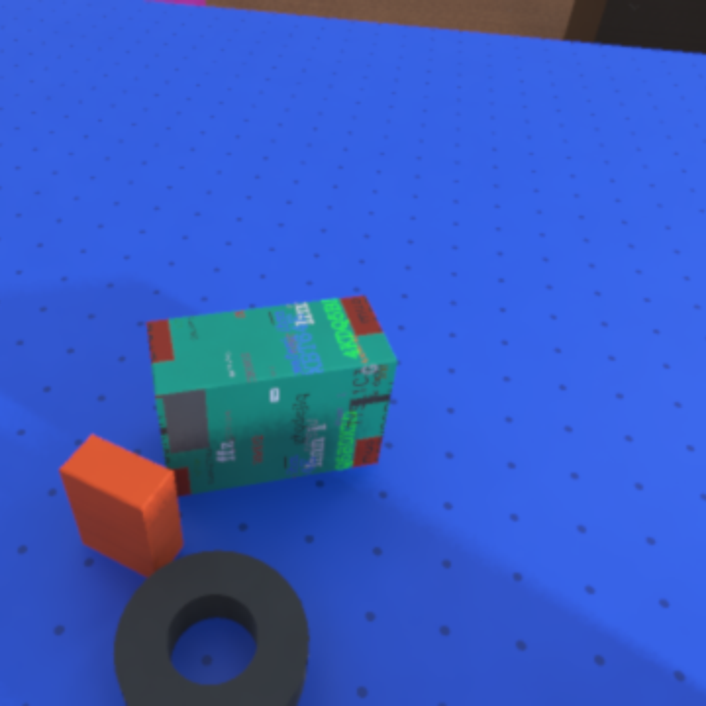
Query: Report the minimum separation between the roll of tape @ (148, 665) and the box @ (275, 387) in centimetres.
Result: 3.9
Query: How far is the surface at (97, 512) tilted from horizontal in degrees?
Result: 90
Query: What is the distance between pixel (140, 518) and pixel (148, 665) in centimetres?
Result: 4.9
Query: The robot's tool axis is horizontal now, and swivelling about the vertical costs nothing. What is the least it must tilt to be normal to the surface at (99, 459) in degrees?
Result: 90
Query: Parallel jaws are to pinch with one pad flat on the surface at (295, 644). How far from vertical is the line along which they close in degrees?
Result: 0
